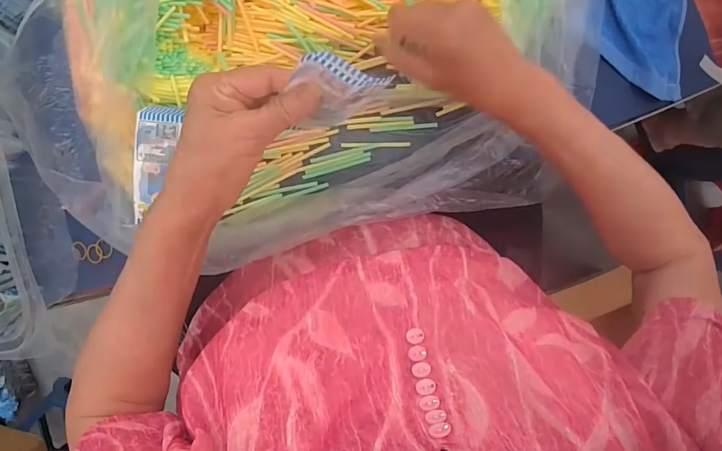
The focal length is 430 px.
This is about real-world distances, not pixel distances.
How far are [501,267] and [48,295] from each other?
456mm

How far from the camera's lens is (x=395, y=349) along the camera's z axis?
25.9cm

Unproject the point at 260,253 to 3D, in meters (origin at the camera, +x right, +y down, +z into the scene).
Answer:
(-0.084, 0.024, 0.352)

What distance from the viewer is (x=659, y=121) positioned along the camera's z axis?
2.428 ft

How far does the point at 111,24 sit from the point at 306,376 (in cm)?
31.8

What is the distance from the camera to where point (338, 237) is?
0.354 meters

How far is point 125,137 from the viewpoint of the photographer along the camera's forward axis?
335 millimetres

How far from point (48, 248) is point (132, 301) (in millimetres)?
214

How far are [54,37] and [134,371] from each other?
28.3 cm

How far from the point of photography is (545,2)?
0.318 metres

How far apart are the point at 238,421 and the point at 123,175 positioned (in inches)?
10.13

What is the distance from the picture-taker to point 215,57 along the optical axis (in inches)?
13.94

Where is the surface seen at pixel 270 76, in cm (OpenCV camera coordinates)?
(-5.6, -9.3, 25.2)

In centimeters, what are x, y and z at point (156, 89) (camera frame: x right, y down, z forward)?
(-17.8, -11.8, 33.0)

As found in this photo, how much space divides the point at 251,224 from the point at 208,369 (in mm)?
134

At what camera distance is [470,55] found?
26.4cm

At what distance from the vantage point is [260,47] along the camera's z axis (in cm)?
35.3

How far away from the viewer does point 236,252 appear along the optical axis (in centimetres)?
35.3
